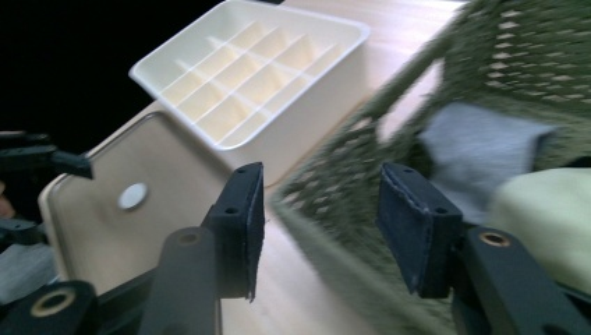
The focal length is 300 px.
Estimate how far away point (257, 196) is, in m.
0.09
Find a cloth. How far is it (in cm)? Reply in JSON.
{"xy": [481, 143], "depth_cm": 22.0}
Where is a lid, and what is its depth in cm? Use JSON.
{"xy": [113, 214], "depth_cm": 37.2}
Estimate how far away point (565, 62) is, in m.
0.24
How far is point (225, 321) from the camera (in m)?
0.25
